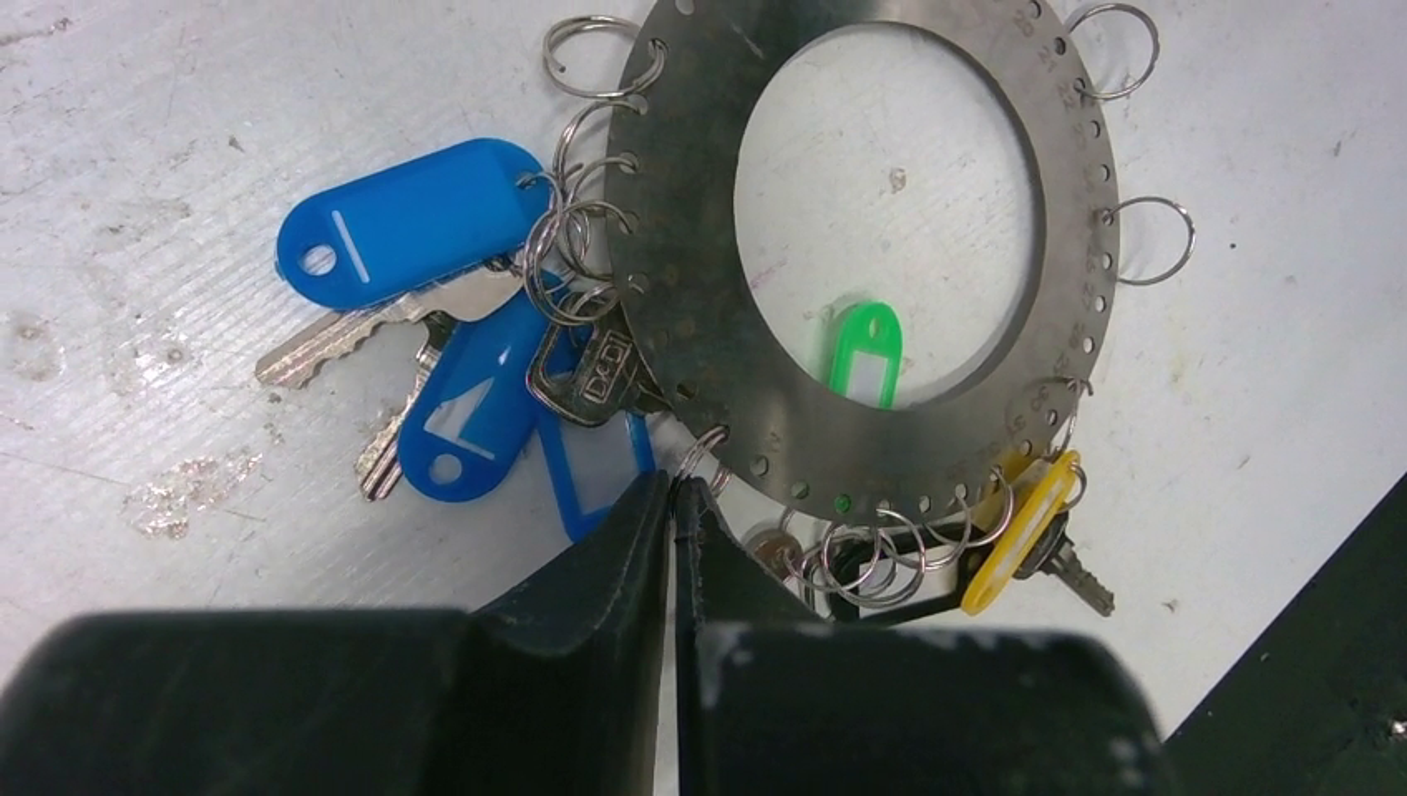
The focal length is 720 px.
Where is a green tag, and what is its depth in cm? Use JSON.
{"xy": [871, 335], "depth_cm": 16.6}
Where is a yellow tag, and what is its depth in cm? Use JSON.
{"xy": [1042, 504], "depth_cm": 17.8}
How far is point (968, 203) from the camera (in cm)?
17.5
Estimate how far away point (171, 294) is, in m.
0.121
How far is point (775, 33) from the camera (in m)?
0.150
